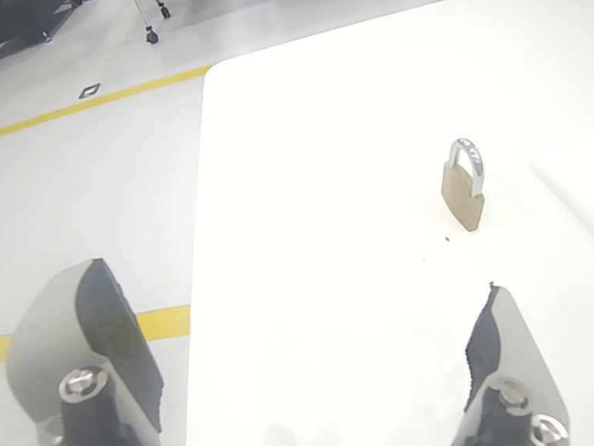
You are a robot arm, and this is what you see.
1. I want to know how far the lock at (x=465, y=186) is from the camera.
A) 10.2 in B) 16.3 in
A) 10.2 in
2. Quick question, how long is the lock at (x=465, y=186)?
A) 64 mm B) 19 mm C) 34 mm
A) 64 mm
